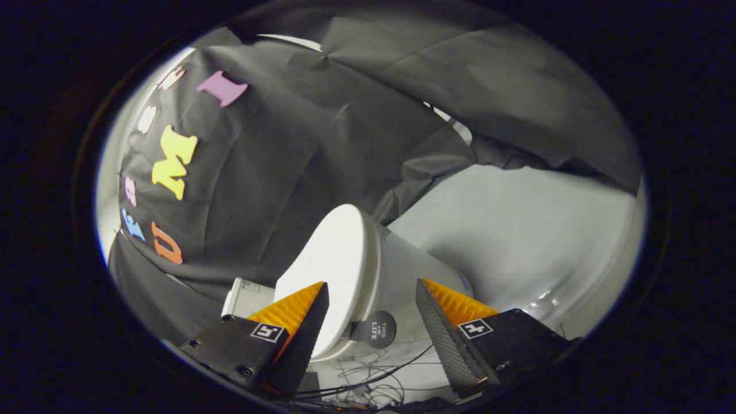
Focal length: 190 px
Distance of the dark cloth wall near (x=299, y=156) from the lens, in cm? 81.9
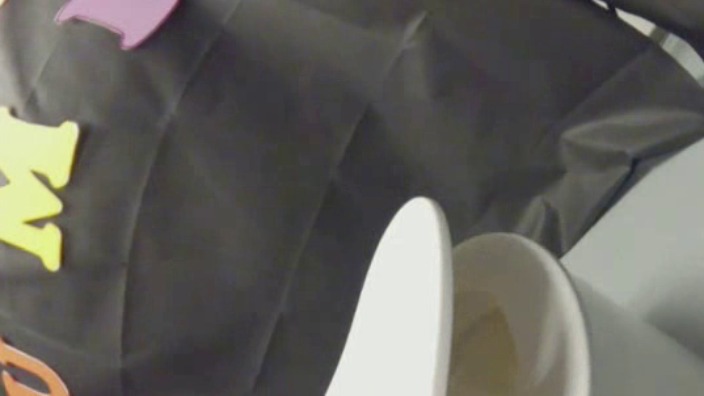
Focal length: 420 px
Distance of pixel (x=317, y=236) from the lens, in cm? 97.3
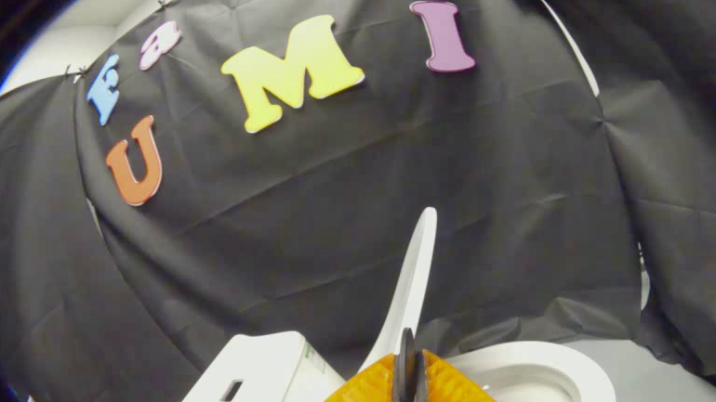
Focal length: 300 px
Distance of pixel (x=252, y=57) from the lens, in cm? 83.8
